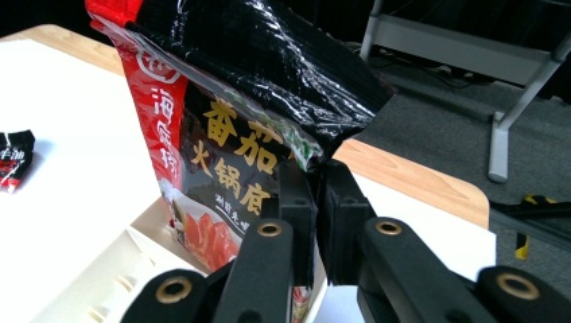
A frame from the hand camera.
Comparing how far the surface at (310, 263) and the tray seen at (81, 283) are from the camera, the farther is the tray seen at (81, 283).
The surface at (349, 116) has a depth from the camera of 70 mm.
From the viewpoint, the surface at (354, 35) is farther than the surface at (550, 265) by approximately 921 mm.
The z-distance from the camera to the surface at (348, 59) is 73 mm.
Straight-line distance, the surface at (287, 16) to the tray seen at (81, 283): 208 mm.
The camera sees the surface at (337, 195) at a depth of 77 mm.
